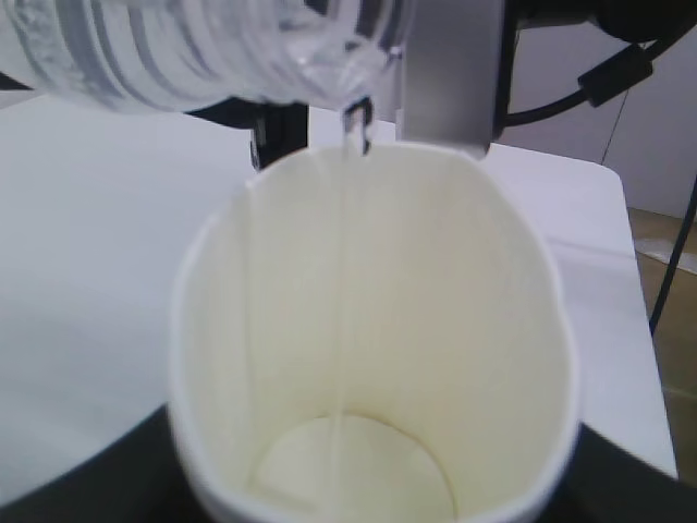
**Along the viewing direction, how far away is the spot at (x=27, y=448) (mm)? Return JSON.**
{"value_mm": 219}

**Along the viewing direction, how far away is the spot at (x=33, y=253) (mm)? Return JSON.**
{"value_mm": 327}

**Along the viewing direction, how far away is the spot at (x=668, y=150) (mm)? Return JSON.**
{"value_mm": 1832}

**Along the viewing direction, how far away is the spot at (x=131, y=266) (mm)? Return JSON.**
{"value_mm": 324}

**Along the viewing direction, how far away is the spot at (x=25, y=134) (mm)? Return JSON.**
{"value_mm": 467}

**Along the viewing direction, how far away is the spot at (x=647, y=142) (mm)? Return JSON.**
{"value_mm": 1837}

